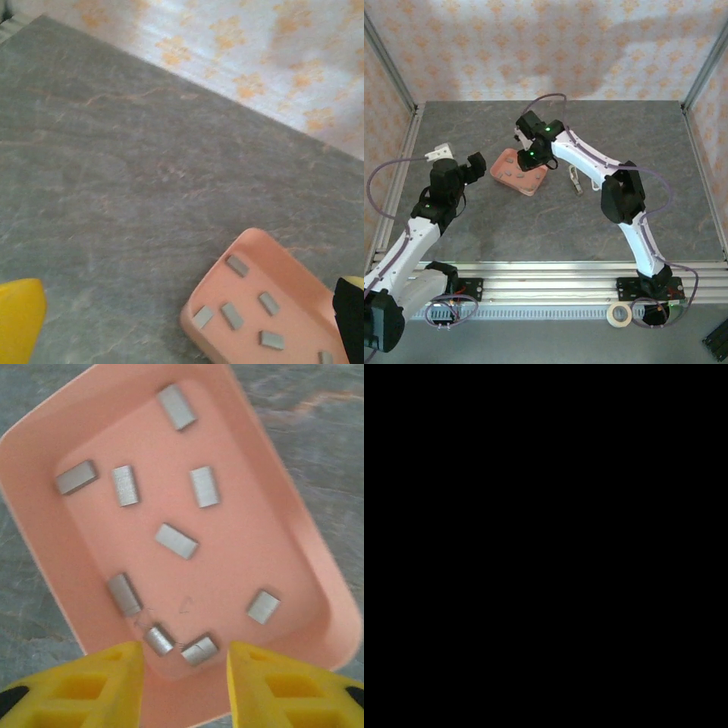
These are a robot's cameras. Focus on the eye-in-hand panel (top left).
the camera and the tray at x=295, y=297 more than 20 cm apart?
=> yes
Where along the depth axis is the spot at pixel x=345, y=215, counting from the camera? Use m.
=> I'd say 0.46 m.
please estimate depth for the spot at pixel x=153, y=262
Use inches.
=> Maybe 12 in.
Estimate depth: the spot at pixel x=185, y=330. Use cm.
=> 27 cm or so.
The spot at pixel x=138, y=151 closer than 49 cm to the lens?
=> yes
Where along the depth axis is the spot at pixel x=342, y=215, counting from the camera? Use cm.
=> It's about 46 cm away.
